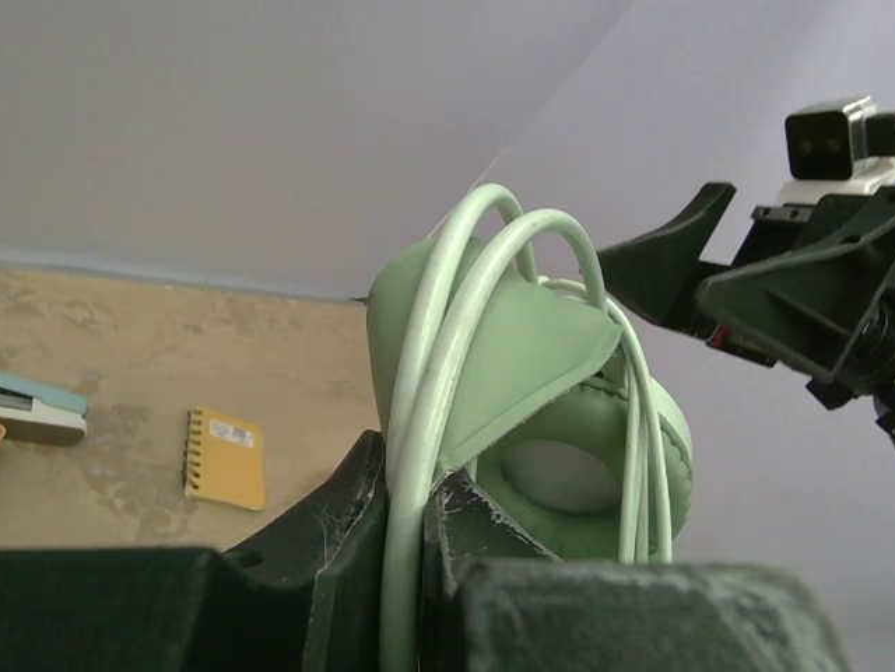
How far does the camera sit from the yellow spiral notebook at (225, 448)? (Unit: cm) 61.1 cm
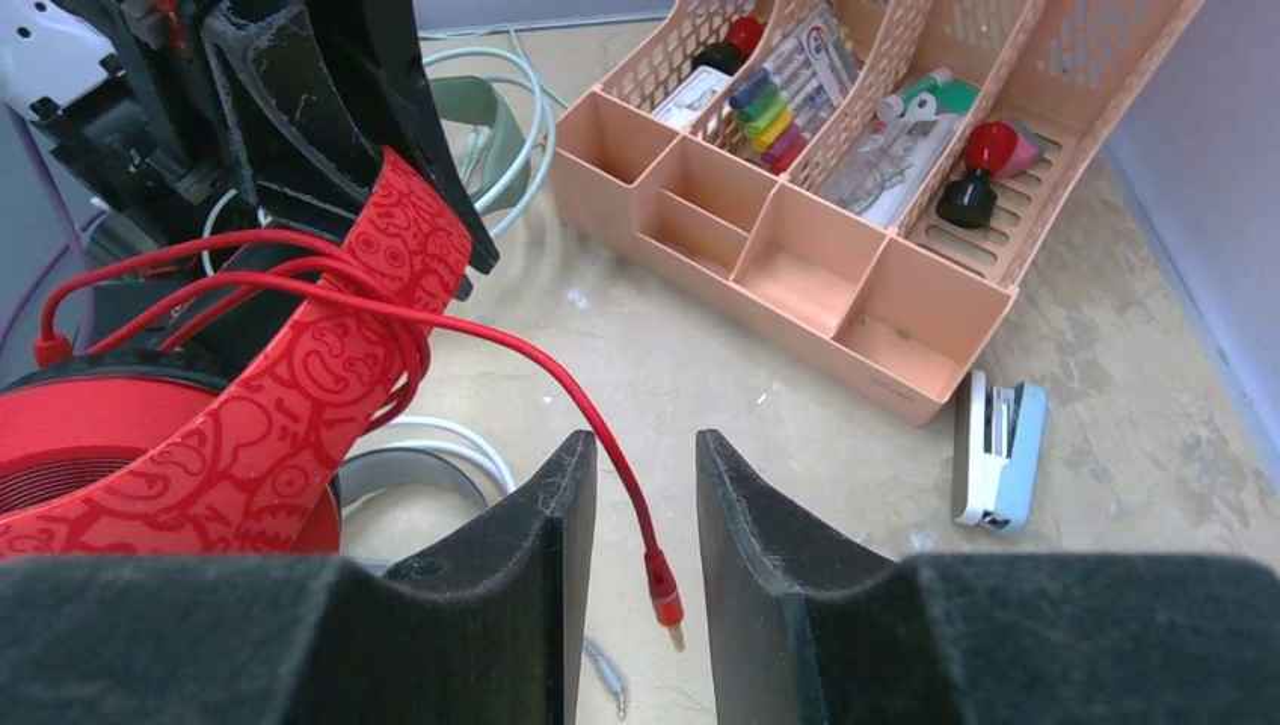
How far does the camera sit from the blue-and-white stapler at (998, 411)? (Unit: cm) 42.8 cm
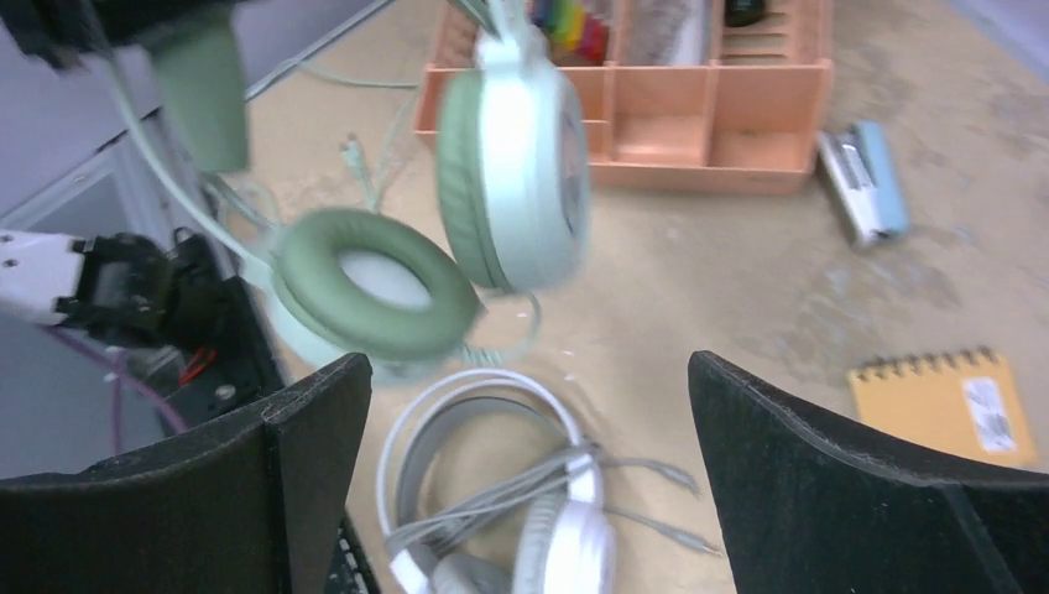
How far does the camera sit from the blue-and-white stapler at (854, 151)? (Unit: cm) 44.0 cm
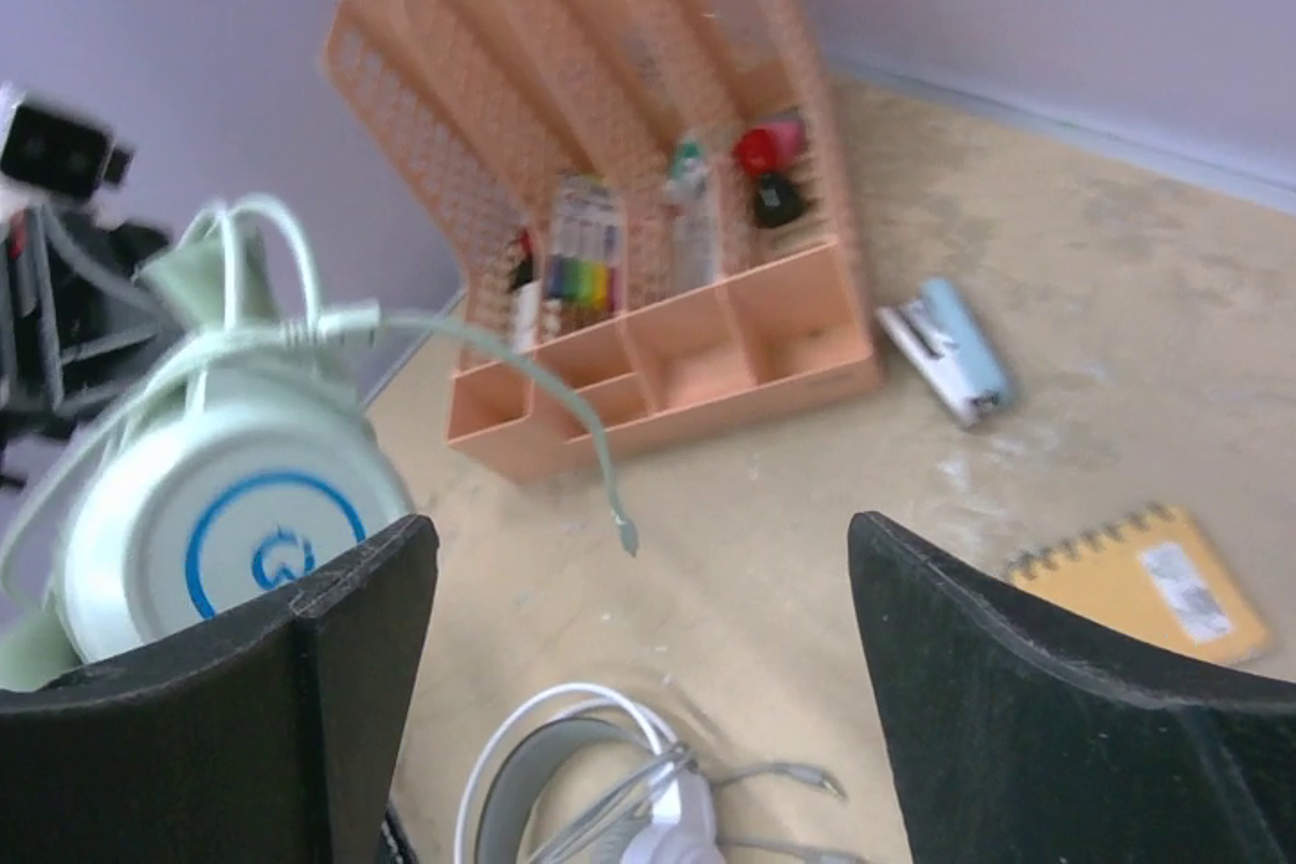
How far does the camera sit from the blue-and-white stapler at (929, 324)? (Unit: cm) 52.1 cm
